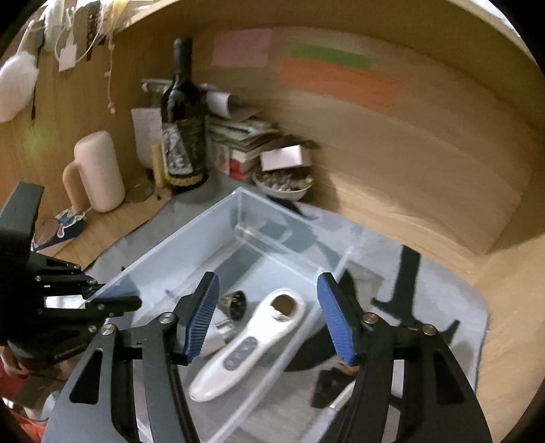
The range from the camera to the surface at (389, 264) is 0.293 m.
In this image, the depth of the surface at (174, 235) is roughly 0.205 m.
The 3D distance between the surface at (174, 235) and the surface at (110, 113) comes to 0.333 m.
